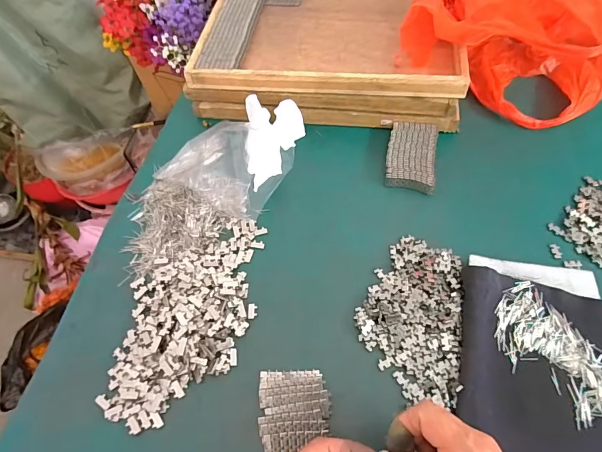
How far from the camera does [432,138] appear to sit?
0.54 m

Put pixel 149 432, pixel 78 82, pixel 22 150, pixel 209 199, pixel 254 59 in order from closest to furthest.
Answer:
pixel 149 432 < pixel 209 199 < pixel 254 59 < pixel 78 82 < pixel 22 150

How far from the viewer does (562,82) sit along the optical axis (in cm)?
57.5

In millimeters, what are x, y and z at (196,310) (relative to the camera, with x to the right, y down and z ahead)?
(-116, 94, 423)

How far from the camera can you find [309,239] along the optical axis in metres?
0.49

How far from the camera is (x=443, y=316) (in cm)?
41.4

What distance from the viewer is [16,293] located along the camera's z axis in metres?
1.22

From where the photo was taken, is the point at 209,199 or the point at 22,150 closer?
the point at 209,199

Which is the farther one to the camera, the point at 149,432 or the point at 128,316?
the point at 128,316

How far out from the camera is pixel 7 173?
1175 millimetres

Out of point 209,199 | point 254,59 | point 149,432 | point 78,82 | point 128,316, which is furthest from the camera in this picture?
point 78,82

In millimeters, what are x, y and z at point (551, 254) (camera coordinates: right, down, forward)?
(301, 34, 456)

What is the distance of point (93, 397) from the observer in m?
0.39

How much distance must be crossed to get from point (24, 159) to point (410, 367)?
49.09 inches

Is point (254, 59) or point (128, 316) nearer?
point (128, 316)

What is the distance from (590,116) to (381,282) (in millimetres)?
421

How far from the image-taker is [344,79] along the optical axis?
52.1 cm

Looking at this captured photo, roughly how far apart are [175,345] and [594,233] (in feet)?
1.64

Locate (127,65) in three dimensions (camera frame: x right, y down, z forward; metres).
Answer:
(-0.421, -0.390, 0.926)

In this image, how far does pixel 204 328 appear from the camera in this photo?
1.345 feet

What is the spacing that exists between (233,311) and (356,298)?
0.14 meters

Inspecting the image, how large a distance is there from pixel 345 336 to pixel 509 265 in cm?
20.6

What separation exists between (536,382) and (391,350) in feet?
0.46
